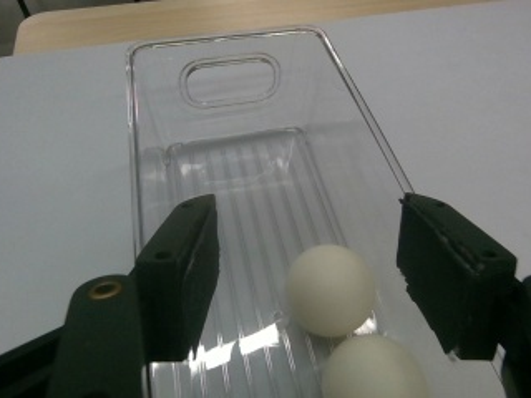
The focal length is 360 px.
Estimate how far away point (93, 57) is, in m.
0.279
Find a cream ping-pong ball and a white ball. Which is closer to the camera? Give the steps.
Cream ping-pong ball: pixel (331, 289), depth ~ 14.9 cm
White ball: pixel (372, 370), depth ~ 12.9 cm
Depths: 12.9 < 14.9
Closer to the camera: white ball
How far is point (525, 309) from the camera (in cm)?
6.5
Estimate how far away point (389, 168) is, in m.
0.228
